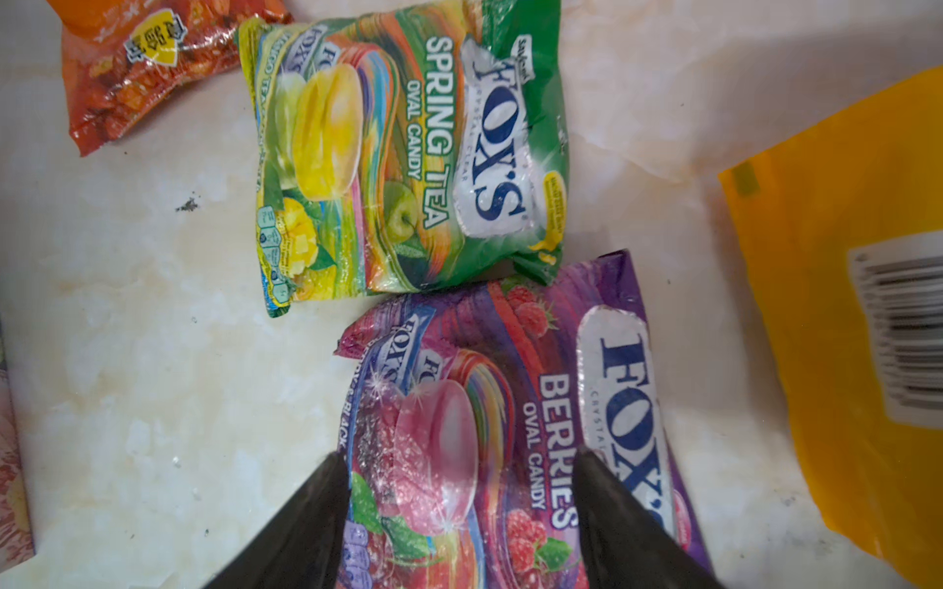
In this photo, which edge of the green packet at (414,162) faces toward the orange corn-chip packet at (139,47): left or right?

Left.

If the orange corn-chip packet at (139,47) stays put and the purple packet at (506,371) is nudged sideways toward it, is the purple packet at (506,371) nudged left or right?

Left.

